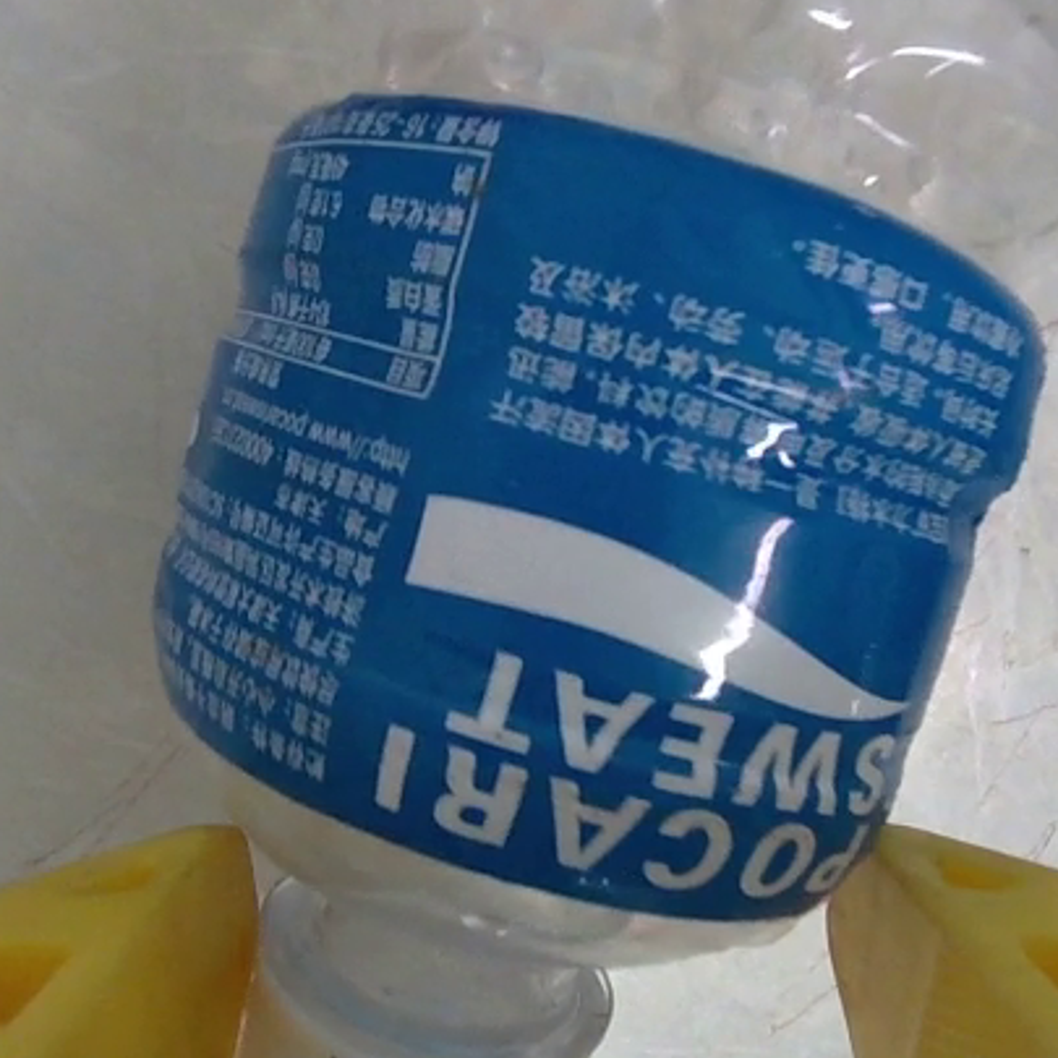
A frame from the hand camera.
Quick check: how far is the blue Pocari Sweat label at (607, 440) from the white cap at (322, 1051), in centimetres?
5.2 centimetres
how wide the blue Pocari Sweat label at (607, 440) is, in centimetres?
5.3 centimetres
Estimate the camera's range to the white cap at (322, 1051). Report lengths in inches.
3.0 inches
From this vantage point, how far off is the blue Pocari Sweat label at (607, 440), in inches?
2.3 inches
